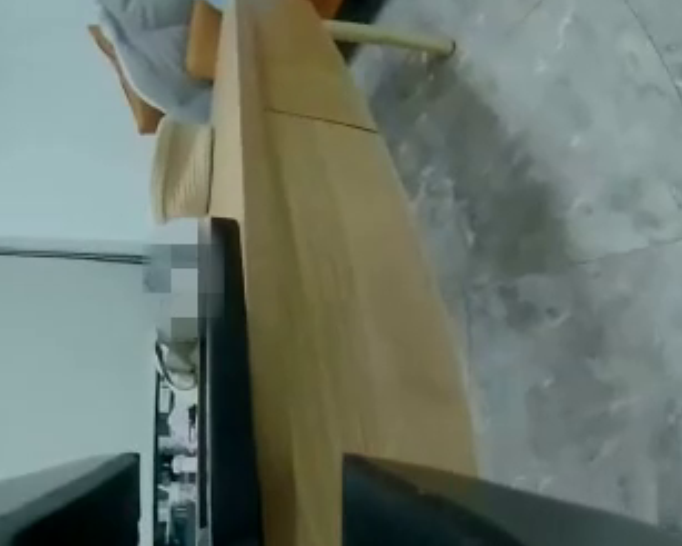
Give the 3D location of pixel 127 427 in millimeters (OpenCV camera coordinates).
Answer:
(-1003, 764, 1313)

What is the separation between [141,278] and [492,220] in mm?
1564

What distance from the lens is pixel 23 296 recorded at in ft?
3.91

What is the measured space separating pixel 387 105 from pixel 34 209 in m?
1.51

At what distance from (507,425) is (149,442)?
5.145 ft

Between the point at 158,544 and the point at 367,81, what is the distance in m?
2.17

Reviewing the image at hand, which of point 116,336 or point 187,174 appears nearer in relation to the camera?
point 187,174

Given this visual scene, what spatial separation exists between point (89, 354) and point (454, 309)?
159.2 cm

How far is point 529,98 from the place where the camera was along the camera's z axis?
0.49 m

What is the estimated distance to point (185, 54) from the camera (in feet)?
2.93

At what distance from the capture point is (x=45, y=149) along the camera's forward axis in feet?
3.83

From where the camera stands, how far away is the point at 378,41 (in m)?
0.59

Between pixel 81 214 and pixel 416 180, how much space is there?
4.550ft

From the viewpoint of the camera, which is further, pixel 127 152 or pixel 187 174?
pixel 127 152

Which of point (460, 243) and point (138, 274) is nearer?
point (460, 243)

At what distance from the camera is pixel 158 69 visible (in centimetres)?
85.5

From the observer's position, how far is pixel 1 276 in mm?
1149

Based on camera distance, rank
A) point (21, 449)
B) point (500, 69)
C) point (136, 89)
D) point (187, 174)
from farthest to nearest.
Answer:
1. point (21, 449)
2. point (136, 89)
3. point (500, 69)
4. point (187, 174)

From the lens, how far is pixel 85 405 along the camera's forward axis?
1.24 metres

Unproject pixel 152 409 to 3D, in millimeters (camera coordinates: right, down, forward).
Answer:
(-897, 679, 1389)

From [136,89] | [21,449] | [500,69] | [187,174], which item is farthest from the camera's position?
[21,449]

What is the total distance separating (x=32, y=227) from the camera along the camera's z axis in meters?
1.09

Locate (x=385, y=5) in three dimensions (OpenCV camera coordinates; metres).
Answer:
(0.162, -0.732, 0.834)
